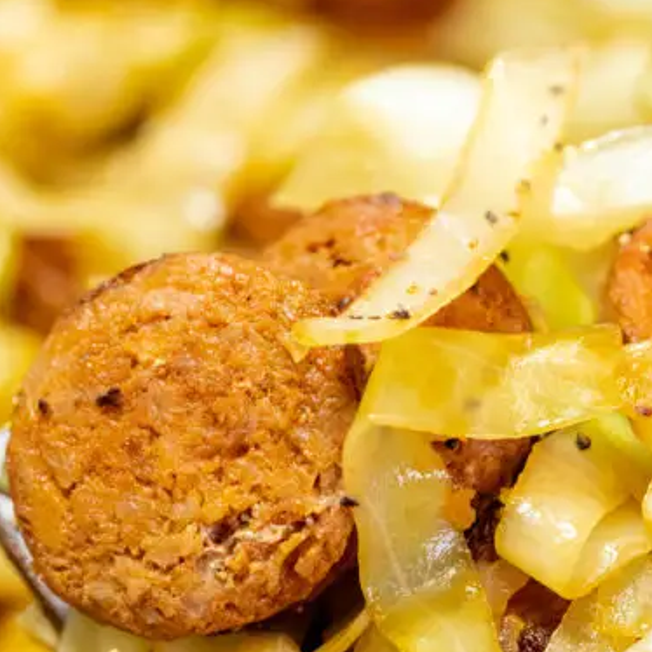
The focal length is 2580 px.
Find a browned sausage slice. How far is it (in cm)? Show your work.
Pixel: (185, 448)
Endpoints: (163, 637), (206, 255)
Apparent size = √((206 − 163)² + (637 − 255)²) = 384 px
Physical size ≈ 2.8 cm
Depth = focal length × physical size ÷ apparent size = 2580 × 2.8 ÷ 384 = 18.8 cm
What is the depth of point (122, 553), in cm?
18.7
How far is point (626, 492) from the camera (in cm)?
19.3
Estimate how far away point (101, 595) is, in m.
0.188
